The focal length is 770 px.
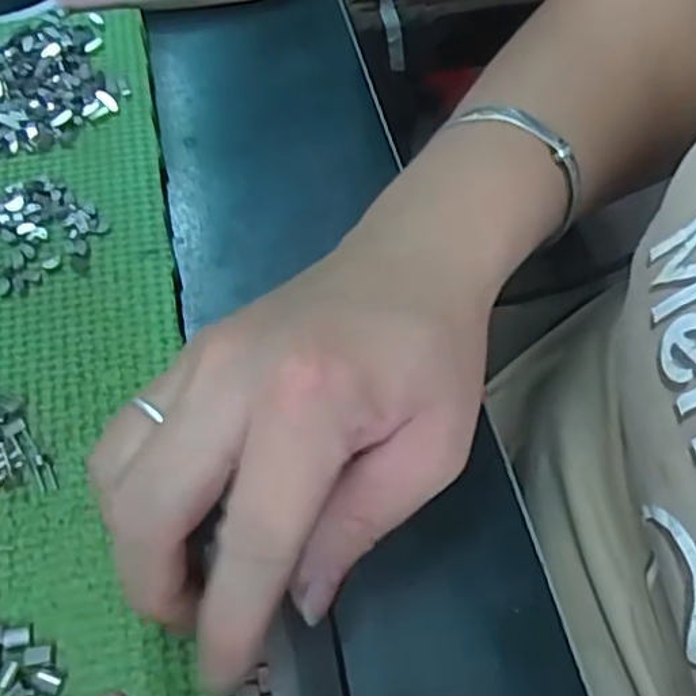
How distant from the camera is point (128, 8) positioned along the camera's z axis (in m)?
0.344

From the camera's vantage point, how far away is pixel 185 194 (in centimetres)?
29.6

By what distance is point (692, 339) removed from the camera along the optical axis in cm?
17.4

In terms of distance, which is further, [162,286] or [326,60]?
[326,60]

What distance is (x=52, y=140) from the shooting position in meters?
0.297

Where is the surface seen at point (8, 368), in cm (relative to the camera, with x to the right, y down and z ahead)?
(-10.9, 0.6, 24.8)

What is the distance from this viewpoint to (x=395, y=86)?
41.9 centimetres

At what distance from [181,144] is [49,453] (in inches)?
5.51

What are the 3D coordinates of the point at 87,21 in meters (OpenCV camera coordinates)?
(-0.113, -0.142, 0.330)

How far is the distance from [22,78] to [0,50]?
0.024 metres

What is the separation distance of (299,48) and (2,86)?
125 mm

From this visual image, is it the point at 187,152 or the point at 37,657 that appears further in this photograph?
the point at 187,152

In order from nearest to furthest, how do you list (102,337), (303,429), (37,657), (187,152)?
(303,429) → (37,657) → (102,337) → (187,152)

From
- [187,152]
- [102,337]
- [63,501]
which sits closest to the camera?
[63,501]

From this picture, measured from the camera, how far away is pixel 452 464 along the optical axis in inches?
7.90

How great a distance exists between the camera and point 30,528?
221mm

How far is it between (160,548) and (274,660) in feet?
0.144

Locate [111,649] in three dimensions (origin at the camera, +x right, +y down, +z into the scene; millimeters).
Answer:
(-62, 79, 205)

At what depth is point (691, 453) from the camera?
0.170 meters

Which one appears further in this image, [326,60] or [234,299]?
[326,60]

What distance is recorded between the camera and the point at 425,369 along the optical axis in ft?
0.623

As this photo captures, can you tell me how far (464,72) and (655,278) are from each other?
0.263 meters

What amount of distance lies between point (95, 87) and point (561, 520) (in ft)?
0.795
